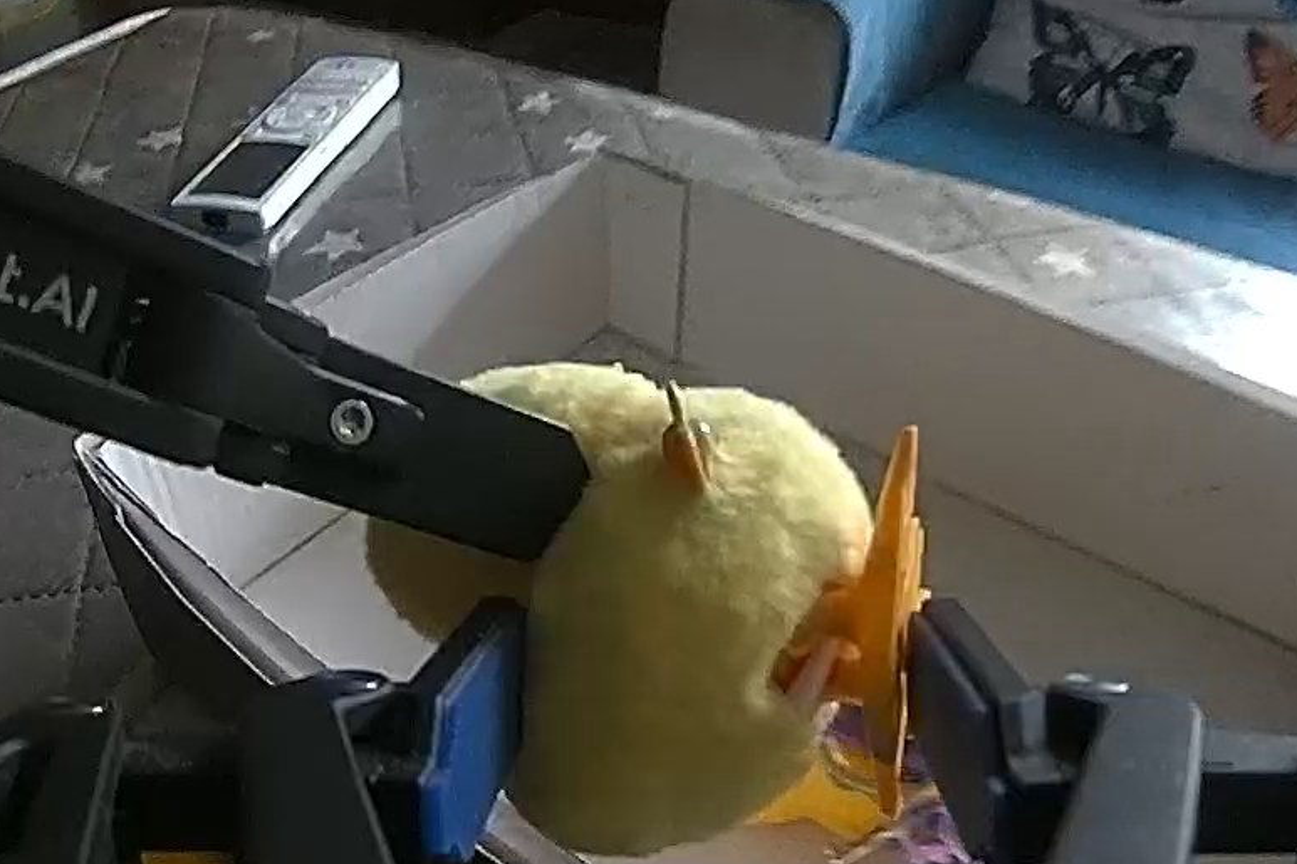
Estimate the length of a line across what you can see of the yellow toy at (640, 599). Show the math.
True size: about 5.8 cm
Opposite edges: (609, 852), (666, 388)
Apparent size = sqrt((666 - 609)^2 + (852 - 388)^2) = 467 px
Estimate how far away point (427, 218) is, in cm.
49.6
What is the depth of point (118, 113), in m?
0.58
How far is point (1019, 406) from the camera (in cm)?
32.4
